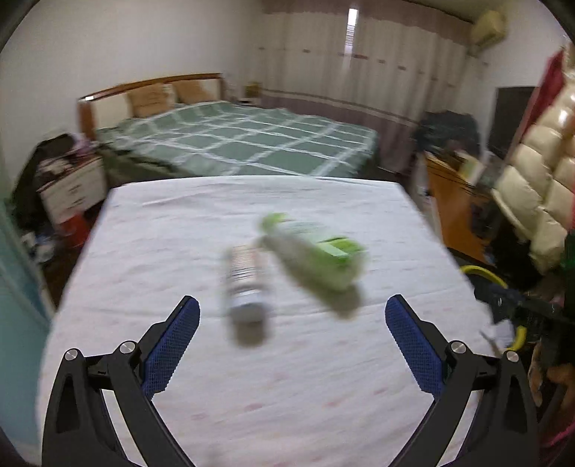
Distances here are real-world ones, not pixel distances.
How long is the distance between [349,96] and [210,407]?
10.657 feet

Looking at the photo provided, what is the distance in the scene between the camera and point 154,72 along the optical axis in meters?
1.687

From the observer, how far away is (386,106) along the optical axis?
7.971ft

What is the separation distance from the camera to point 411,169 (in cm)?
226.7

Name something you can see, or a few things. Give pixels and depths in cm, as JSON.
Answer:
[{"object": "green checked bed", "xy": [236, 143], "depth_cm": 126.5}, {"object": "reddish label", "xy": [245, 289], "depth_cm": 22.1}, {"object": "blurred green-and-white plastic bottle", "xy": [314, 257], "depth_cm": 26.2}]

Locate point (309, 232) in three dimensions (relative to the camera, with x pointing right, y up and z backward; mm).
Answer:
(27, 1, -282)

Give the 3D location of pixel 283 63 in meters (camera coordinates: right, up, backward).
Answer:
(-0.063, 2.451, -2.647)

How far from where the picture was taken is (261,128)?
1.623 m

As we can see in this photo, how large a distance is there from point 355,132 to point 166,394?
2062mm

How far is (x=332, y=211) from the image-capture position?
16.51 inches

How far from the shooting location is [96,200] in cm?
139.4

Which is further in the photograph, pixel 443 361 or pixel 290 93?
pixel 290 93

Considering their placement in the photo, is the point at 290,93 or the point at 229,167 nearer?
the point at 229,167

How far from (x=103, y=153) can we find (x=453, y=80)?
3.844m

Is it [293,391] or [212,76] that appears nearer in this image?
[293,391]

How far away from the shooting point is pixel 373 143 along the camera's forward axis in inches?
66.58

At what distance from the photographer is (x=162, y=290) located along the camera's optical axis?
24.7 centimetres

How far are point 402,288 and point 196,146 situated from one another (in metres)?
1.283
